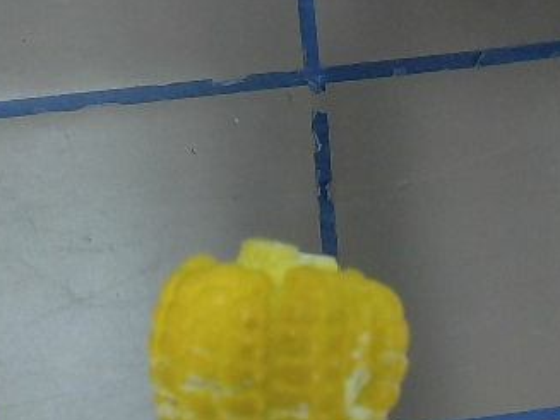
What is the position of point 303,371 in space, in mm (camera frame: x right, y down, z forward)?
(4, 29, 141)

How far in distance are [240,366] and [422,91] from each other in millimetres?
389

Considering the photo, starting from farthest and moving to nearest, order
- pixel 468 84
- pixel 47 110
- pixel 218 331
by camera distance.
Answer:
1. pixel 468 84
2. pixel 47 110
3. pixel 218 331

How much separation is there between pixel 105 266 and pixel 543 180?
284 mm

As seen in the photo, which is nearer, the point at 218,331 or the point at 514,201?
the point at 218,331

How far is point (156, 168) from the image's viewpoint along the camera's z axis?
0.49m

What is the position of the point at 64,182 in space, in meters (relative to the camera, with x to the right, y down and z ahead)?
(-0.133, -0.017, 0.481)

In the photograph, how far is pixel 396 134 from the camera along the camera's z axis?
505 millimetres

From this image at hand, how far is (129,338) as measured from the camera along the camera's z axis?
0.50 metres

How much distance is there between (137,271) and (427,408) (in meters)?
0.21

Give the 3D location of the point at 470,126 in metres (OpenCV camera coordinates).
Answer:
(0.118, -0.053, 0.510)

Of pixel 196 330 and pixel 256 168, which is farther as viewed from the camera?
pixel 256 168

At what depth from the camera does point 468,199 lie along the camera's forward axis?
517mm

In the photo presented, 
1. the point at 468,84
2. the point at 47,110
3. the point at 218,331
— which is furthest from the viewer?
the point at 468,84

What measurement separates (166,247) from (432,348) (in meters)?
0.19

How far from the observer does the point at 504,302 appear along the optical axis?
1.742ft

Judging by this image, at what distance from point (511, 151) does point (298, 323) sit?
40.4 centimetres

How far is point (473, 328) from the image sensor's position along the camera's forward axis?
53.1 cm

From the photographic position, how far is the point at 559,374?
543mm

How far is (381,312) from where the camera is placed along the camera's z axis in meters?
0.15

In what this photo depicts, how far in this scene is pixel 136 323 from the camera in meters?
0.50

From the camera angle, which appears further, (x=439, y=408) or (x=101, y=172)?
(x=439, y=408)
